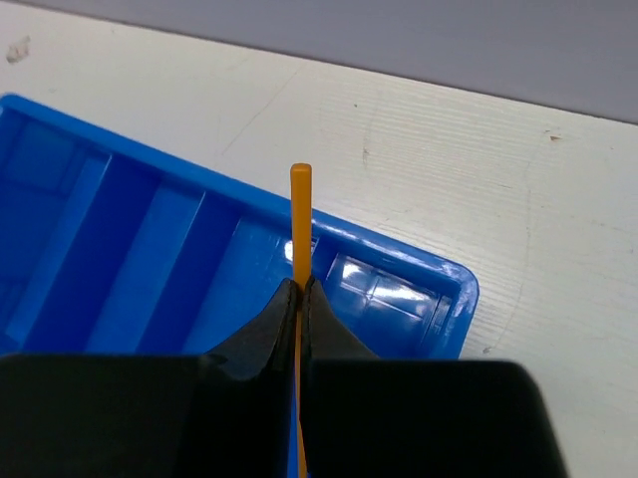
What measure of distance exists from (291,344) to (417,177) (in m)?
0.229

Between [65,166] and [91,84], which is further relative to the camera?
[91,84]

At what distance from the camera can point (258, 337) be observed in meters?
0.090

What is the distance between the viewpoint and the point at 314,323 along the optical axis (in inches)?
3.90

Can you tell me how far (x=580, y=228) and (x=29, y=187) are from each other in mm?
413

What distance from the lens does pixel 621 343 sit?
0.244m

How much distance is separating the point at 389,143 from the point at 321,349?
9.59 inches

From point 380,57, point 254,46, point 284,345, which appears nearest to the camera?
point 284,345

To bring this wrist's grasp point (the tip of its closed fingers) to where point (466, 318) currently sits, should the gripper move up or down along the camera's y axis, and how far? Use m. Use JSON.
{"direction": "down", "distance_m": 0.019}

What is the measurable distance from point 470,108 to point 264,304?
211 millimetres

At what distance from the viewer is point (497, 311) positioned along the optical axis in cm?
26.2

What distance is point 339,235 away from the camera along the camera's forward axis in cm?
20.8

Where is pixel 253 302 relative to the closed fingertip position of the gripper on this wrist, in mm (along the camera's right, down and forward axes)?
(-43, 26, 142)

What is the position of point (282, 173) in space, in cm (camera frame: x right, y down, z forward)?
(-2.9, -5.7, 31.2)

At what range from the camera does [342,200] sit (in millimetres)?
298

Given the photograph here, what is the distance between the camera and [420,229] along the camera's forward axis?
0.282m

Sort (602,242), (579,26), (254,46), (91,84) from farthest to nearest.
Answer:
(91,84)
(254,46)
(602,242)
(579,26)

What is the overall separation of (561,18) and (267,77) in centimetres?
21.4

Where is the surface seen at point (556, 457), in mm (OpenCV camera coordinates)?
(18, 17, 30)

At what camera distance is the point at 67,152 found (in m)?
0.327

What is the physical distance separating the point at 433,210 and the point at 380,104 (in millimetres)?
95

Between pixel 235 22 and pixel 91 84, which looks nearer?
pixel 235 22

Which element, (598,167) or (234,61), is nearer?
(598,167)

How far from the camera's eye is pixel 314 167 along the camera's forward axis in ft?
1.009

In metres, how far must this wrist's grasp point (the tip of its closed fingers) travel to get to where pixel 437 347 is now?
0.085

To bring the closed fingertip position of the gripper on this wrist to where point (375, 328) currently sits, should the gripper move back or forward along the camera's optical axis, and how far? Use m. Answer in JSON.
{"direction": "forward", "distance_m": 0.120}

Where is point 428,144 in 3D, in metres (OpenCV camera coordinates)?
(0.081, -0.075, 0.292)
